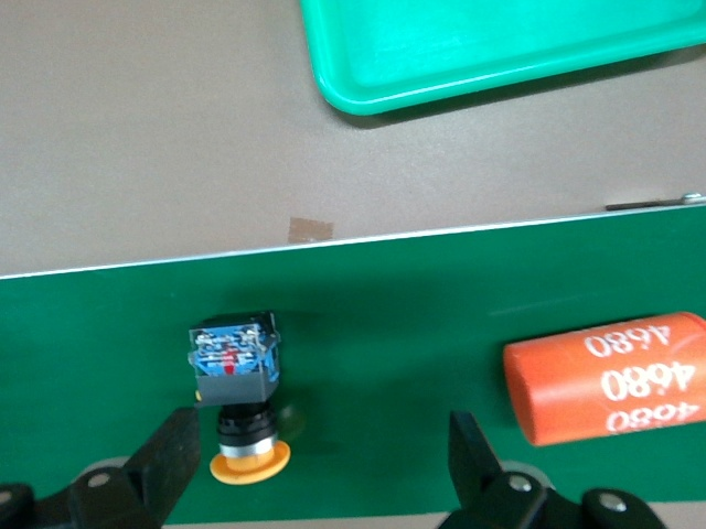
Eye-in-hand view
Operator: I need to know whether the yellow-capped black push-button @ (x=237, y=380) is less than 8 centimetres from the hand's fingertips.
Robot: yes
